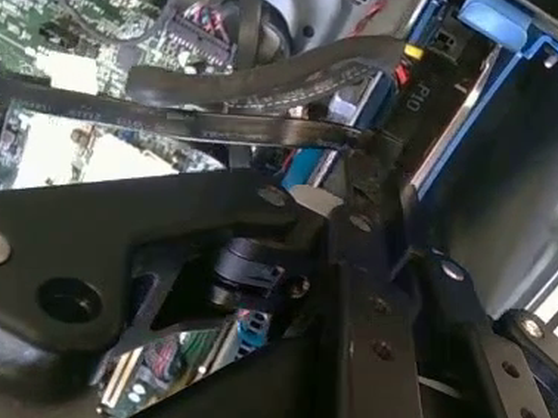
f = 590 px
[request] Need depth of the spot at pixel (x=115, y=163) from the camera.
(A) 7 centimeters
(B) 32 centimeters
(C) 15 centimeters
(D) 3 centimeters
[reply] B
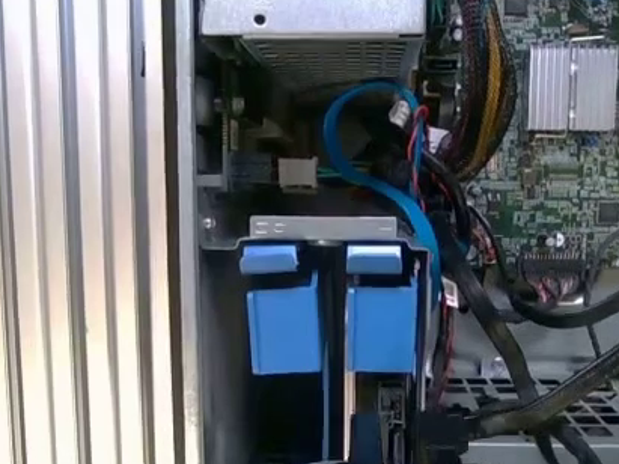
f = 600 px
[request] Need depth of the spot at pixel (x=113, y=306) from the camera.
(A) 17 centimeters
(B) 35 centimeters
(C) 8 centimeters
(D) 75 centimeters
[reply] B
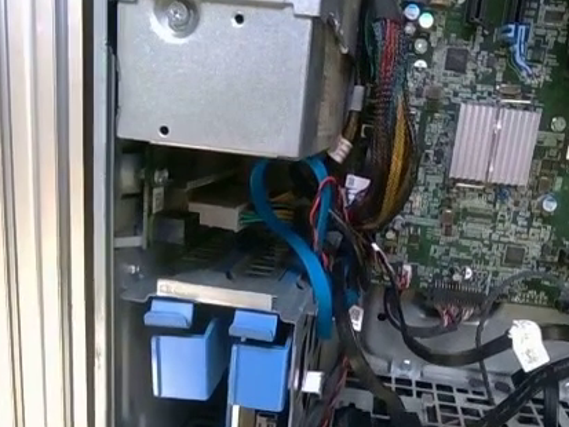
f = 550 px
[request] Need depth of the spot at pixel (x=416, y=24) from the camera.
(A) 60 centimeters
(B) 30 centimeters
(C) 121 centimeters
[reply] B
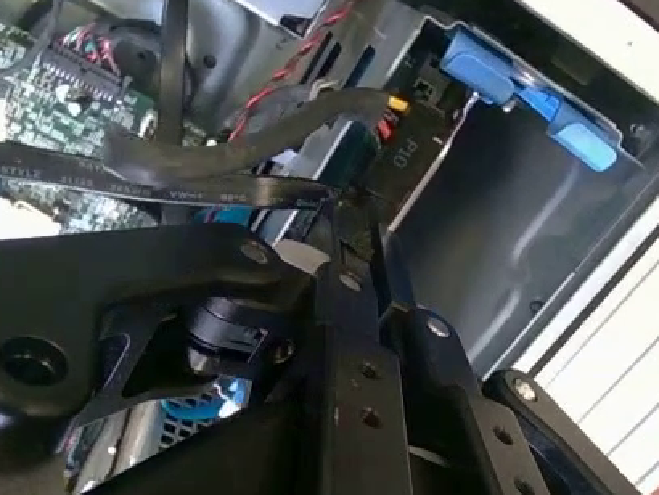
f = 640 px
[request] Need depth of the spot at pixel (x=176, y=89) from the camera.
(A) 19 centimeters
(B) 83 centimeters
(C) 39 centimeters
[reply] A
